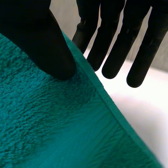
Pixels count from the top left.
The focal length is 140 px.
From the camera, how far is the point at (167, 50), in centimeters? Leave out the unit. 43.6
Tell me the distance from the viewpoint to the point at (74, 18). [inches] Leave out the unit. 27.4
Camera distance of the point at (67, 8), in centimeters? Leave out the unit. 69.8
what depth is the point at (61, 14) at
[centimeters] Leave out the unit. 73.8
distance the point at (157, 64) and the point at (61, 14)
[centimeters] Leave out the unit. 55.2
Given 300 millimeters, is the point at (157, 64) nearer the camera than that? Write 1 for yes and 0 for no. 0
